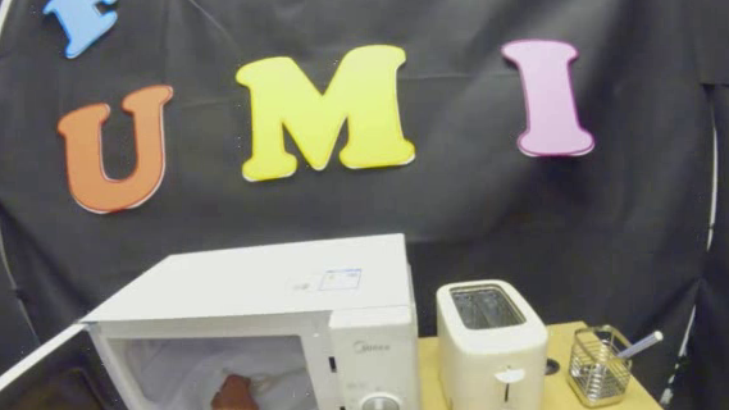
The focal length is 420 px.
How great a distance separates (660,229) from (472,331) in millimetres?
636

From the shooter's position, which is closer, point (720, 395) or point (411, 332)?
point (411, 332)

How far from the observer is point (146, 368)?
475mm

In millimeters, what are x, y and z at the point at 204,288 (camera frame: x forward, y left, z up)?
(470, 199, -109)

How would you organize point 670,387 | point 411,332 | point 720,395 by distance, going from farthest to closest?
point 670,387 > point 720,395 > point 411,332

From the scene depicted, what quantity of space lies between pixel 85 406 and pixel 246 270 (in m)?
0.30

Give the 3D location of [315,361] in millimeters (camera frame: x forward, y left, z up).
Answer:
(393, 53, -181)

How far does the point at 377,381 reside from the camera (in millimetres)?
360

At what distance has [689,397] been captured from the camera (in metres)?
0.73

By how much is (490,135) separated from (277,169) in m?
0.44

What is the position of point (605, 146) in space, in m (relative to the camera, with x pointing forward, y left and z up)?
(0.771, -0.505, 0.170)

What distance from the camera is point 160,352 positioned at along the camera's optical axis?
526 mm

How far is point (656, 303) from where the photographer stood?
783 mm

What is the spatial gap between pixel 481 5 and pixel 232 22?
534mm

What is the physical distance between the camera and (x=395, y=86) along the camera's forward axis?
827mm

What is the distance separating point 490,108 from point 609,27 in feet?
1.29

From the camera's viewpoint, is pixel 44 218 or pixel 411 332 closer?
pixel 411 332

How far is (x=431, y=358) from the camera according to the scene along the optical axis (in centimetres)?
66.6

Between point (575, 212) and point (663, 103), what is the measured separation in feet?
1.26

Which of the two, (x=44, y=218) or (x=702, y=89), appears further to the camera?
(x=44, y=218)

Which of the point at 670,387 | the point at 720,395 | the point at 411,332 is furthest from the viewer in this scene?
the point at 670,387

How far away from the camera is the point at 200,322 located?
39.0 cm

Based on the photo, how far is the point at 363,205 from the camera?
846 mm
